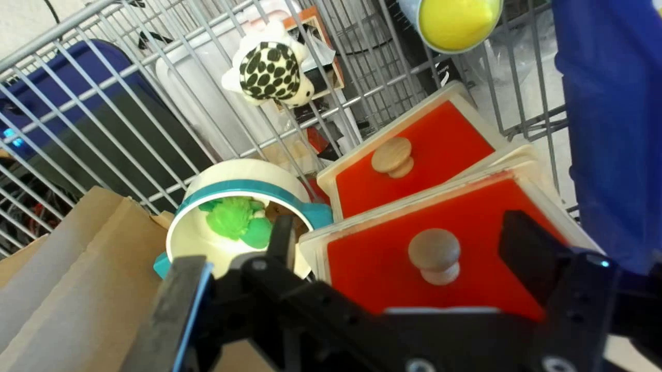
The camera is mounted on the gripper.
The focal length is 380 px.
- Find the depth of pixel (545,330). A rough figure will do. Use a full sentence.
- In this image, the depth of pixel (545,330) is roughly 8 cm.
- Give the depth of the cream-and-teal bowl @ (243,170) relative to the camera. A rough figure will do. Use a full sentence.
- The picture puts the cream-and-teal bowl @ (243,170) at a depth of 31 cm.
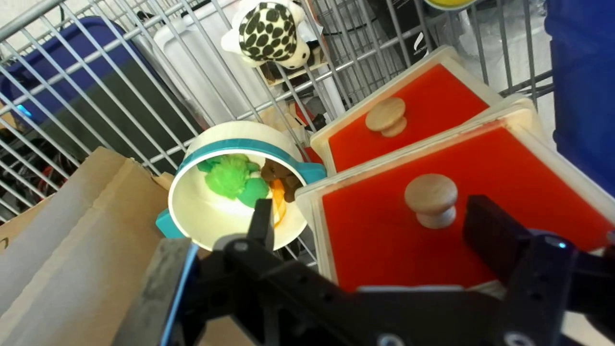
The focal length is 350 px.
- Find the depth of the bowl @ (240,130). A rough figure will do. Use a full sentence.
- In this image, the depth of the bowl @ (240,130) is roughly 30 cm.
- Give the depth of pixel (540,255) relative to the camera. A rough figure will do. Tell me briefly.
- The picture puts pixel (540,255) at a depth of 11 cm.
